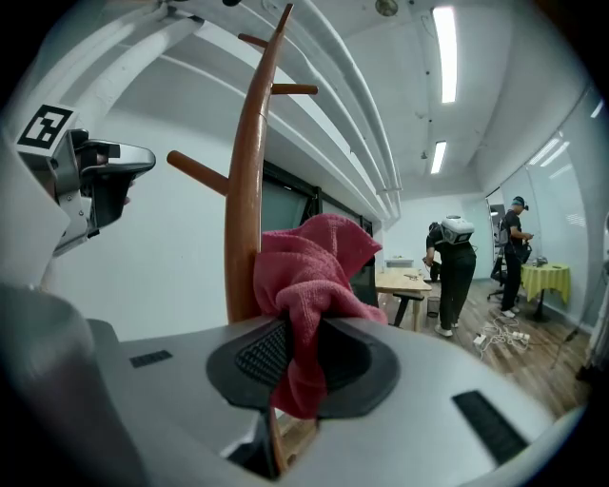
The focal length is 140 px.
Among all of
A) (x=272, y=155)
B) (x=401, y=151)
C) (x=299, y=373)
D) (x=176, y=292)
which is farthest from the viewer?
(x=401, y=151)

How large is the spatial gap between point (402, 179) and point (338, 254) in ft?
15.906

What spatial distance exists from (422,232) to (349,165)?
3478 millimetres

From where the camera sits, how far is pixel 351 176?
160.8 cm

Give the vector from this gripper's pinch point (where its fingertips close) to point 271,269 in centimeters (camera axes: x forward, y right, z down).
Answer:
(0.3, -1.9, -3.2)

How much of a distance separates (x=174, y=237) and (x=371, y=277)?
4.480 ft

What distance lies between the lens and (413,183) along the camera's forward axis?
11.136 feet

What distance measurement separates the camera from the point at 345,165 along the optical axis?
54.91 inches

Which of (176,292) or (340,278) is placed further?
(176,292)

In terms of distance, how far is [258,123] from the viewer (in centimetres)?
12.8

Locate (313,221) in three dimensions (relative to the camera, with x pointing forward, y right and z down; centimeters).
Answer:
(11.5, 0.7, -1.8)

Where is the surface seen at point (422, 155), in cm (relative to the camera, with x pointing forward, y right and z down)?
(239.5, 264.5, -197.8)

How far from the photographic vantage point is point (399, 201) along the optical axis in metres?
2.544

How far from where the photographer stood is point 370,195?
216.1 centimetres

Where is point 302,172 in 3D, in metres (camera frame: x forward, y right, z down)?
(1.207, -0.022, -0.631)

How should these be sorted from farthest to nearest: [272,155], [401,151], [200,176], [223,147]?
[401,151], [272,155], [223,147], [200,176]

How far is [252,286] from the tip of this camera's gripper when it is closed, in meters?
0.041

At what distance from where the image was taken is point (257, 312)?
11.4 cm

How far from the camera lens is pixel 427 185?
10.473 feet

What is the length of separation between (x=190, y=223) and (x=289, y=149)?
31.03 inches

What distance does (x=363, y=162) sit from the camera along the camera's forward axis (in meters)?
1.322

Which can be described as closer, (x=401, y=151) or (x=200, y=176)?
(x=200, y=176)

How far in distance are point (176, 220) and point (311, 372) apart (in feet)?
1.810

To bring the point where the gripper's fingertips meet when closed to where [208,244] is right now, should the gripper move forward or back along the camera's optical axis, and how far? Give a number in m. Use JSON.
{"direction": "forward", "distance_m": 0.361}

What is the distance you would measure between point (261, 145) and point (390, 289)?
1.362m

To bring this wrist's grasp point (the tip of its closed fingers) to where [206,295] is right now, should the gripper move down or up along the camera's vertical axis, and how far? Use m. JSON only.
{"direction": "down", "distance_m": 0.136}

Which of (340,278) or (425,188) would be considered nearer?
(340,278)
